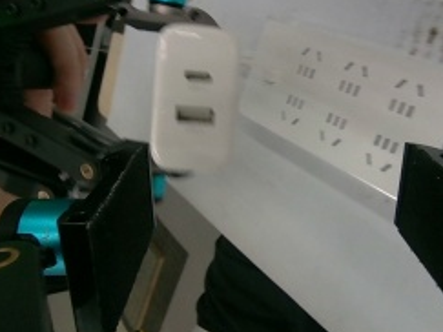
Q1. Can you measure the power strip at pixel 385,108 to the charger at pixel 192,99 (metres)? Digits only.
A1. 0.164

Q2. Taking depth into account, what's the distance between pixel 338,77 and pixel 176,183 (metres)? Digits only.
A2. 0.257

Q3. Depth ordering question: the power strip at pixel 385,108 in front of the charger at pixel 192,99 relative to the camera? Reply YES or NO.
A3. NO

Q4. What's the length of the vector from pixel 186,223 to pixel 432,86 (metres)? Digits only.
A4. 1.249

